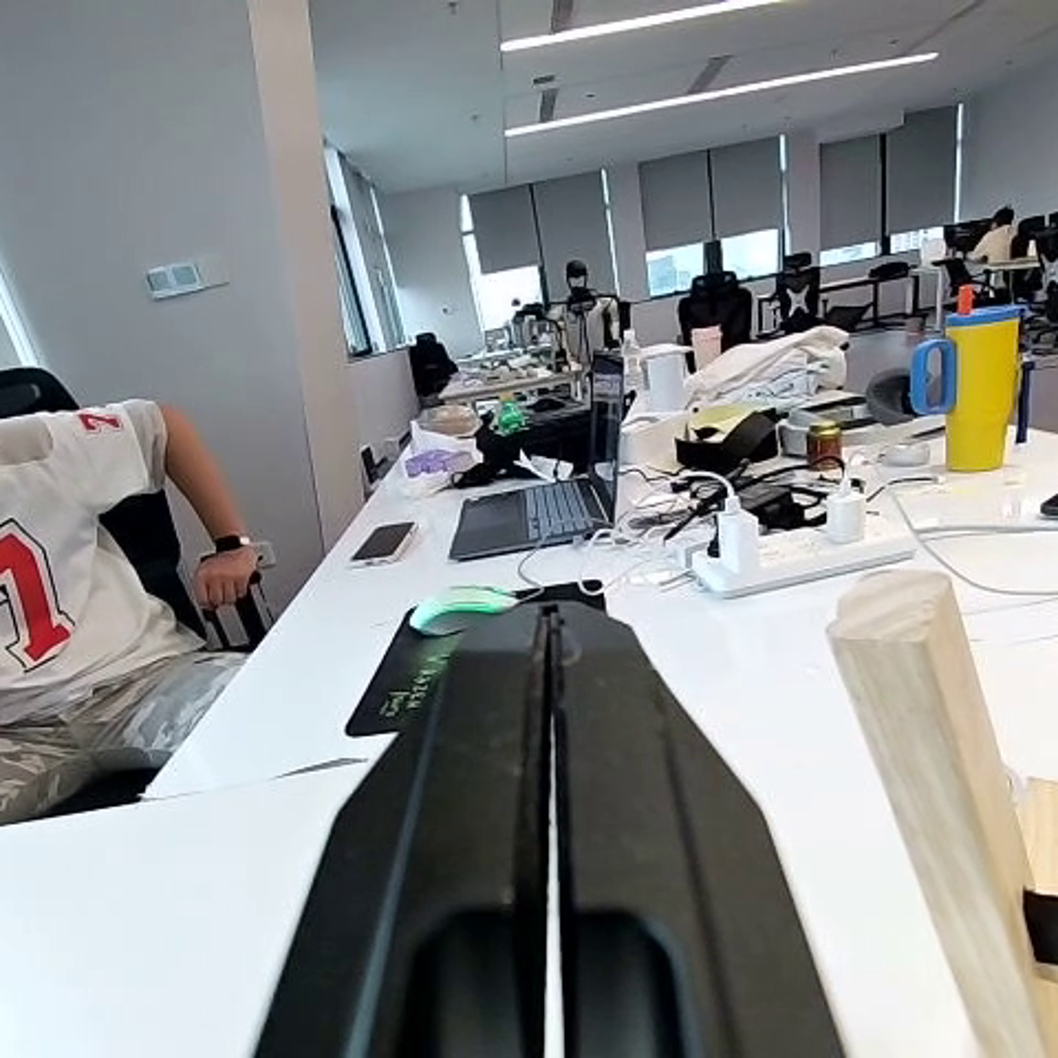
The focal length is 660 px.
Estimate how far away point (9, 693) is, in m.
1.084
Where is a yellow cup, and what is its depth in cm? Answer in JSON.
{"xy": [977, 347], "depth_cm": 85.7}
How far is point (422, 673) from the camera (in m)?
0.662
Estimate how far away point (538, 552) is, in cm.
94.2
